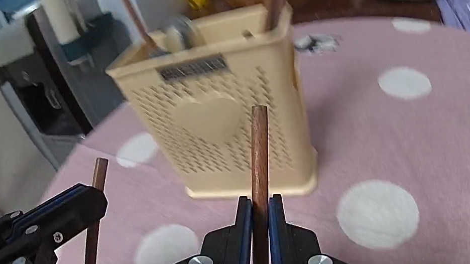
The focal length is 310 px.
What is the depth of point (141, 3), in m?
0.832
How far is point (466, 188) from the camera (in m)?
0.224
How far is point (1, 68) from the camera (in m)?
0.759
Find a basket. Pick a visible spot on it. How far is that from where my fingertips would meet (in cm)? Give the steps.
Where the fingertips would meet: at (264, 210), depth ≈ 12.9 cm
Basket: at (193, 98), depth ≈ 22.4 cm
Ahead = object depth - fingertip depth = 22.4 - 12.9 = 9.5 cm
Right of the fingertips ≈ -5.2 cm
Down from the fingertips ≈ -5.6 cm
Straight-line distance = √(ahead² + right² + down²) = √(9.5² + (-5.2)² + (-5.6)²) = 12.2 cm
